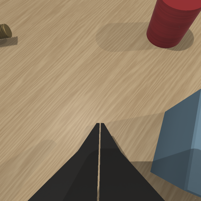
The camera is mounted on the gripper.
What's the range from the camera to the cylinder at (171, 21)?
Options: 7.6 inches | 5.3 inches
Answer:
5.3 inches
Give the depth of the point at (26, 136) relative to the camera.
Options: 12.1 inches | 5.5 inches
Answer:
5.5 inches
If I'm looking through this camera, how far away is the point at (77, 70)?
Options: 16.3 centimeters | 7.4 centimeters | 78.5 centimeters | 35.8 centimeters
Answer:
16.3 centimeters
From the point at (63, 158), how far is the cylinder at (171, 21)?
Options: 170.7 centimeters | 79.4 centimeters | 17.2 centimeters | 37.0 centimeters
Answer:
17.2 centimeters
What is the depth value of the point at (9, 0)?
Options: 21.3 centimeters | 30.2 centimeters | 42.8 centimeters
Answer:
21.3 centimeters
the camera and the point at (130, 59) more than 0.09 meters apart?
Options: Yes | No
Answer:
Yes
